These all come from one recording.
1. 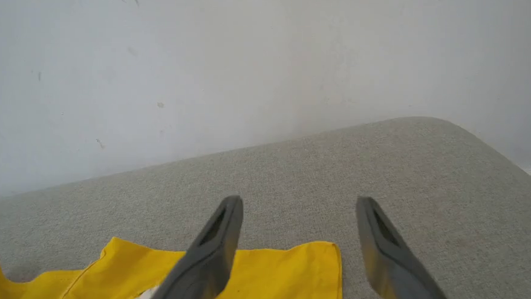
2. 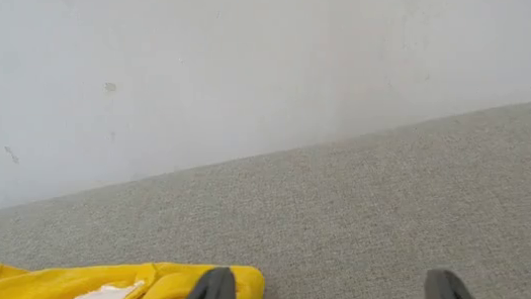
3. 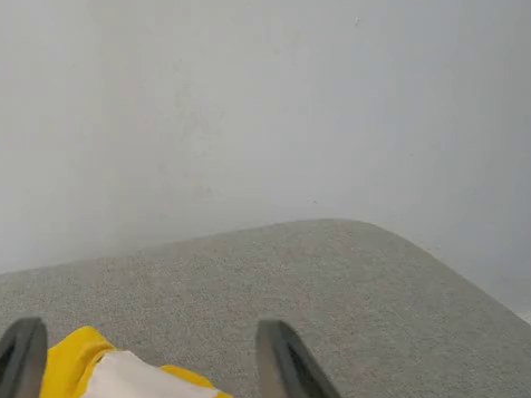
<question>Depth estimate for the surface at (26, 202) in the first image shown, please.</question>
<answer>41.5 cm</answer>
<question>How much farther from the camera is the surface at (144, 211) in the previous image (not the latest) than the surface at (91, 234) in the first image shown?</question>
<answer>5.6 cm</answer>
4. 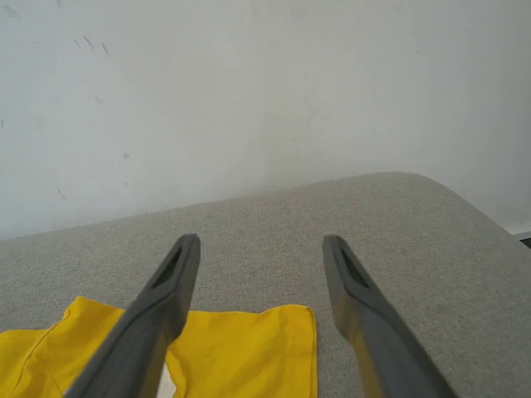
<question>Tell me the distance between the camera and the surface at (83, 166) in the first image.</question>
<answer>56.6 cm</answer>
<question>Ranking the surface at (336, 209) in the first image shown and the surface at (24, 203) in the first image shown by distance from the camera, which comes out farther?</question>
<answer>the surface at (24, 203) in the first image shown</answer>
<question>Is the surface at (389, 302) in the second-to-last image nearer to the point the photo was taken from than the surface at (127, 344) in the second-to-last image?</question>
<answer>nope</answer>
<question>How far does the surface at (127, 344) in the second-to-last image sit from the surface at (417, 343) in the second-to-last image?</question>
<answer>16.7 cm</answer>
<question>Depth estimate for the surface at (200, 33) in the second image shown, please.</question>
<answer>49.0 cm</answer>
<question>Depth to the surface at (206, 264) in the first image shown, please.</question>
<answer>8.0 cm</answer>
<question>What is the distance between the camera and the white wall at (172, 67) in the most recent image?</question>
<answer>43.8 cm</answer>
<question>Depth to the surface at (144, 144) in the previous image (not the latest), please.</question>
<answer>51.6 cm</answer>
